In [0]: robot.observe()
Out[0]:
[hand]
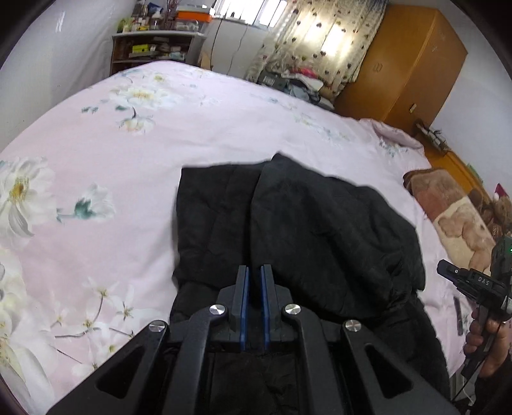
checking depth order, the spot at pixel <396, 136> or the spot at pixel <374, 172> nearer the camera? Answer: the spot at pixel <374, 172>
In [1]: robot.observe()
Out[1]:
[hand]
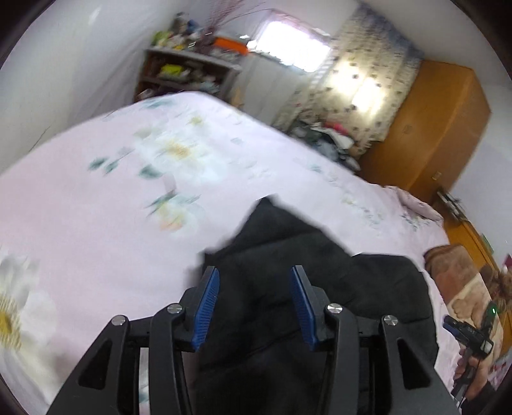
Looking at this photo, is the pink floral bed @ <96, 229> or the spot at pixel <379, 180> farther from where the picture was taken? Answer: the spot at pixel <379, 180>
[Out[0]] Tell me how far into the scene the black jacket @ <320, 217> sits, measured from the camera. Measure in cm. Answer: 19.9 centimetres
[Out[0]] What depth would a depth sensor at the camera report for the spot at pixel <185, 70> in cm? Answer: 70.4 centimetres
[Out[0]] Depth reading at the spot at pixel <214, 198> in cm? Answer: 21.6 centimetres
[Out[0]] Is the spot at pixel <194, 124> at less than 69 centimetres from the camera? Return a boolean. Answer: true
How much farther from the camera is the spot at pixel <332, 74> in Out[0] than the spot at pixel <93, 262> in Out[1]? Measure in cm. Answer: 127.6 centimetres
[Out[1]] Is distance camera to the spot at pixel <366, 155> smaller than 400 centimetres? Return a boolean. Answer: true
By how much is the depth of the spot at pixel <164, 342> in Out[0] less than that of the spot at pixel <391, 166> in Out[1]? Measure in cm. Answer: 127.6 centimetres
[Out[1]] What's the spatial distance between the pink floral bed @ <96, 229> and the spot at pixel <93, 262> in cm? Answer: 3.9 centimetres
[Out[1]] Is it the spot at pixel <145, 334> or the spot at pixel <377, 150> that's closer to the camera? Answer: the spot at pixel <145, 334>
